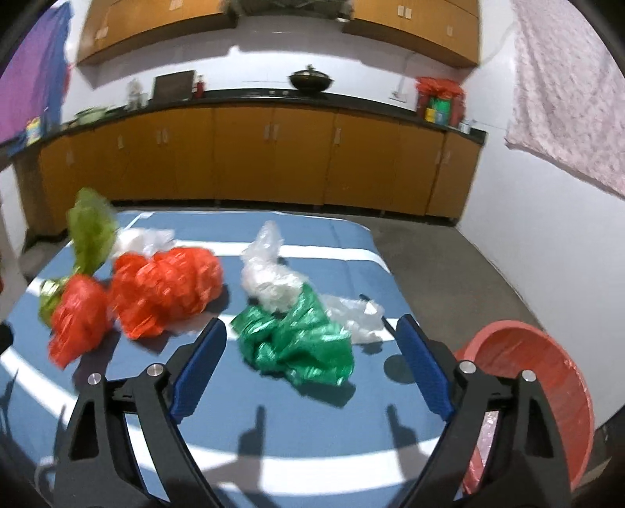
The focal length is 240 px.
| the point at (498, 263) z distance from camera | 1268 mm |
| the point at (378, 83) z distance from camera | 1573 mm |
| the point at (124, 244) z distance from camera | 228 mm |
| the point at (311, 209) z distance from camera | 1656 mm |
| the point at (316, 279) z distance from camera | 278 mm |
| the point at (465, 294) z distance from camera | 1060 mm |
